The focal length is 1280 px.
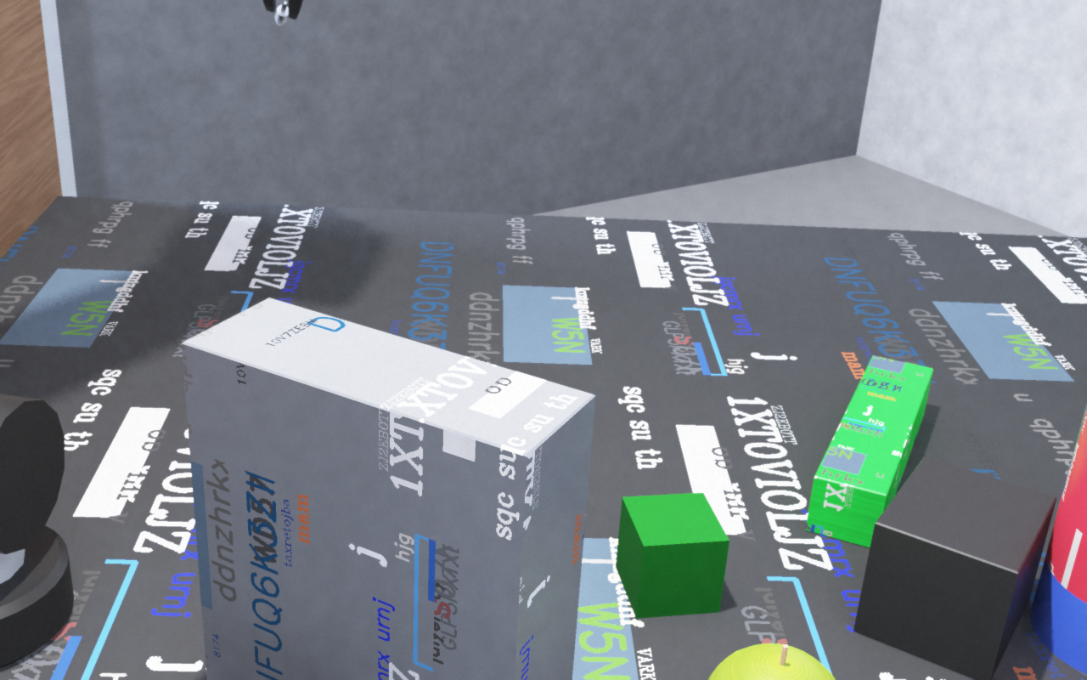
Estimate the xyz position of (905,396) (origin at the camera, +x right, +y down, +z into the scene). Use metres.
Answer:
(0.243, 0.038, 0.858)

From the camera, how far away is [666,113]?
3.588 metres

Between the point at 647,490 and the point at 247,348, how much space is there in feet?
1.160

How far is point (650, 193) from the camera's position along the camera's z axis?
367.0cm

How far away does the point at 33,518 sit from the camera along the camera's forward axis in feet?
2.056

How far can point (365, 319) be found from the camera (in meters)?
1.012

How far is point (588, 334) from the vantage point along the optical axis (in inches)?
39.72

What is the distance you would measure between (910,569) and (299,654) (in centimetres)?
31.2

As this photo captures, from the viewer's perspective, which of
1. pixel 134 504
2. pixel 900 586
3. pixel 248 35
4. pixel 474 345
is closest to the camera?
pixel 900 586

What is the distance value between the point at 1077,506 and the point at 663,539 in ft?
0.696

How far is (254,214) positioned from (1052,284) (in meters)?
0.739

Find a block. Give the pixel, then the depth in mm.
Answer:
(671, 555), 676 mm

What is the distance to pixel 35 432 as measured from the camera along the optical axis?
61.8 centimetres

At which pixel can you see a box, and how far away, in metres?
[869,451], 0.788 metres

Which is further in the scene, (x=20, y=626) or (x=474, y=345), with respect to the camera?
(x=474, y=345)

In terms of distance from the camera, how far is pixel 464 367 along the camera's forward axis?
515mm

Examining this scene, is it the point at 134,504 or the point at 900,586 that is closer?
the point at 900,586

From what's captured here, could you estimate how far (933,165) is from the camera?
3874 millimetres

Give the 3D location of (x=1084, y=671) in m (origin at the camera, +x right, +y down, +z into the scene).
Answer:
(0.283, 0.173, 0.669)
